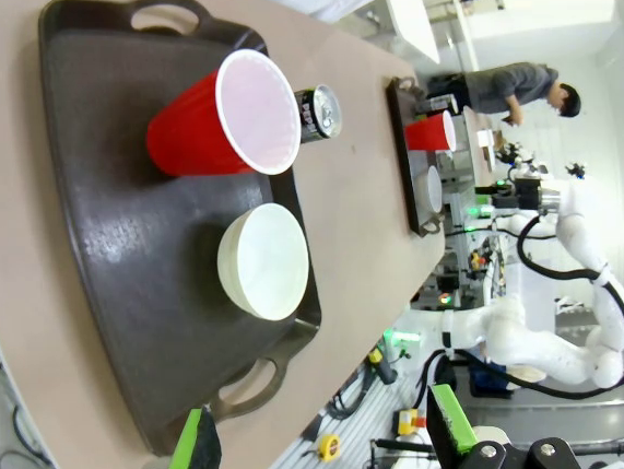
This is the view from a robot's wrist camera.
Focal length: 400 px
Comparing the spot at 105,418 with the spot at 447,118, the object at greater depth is the spot at 447,118.
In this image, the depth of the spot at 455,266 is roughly 3009 mm.
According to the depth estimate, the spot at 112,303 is 278 mm from the camera.
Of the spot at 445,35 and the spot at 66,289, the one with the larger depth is the spot at 445,35.
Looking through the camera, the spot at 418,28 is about 1335 mm away.
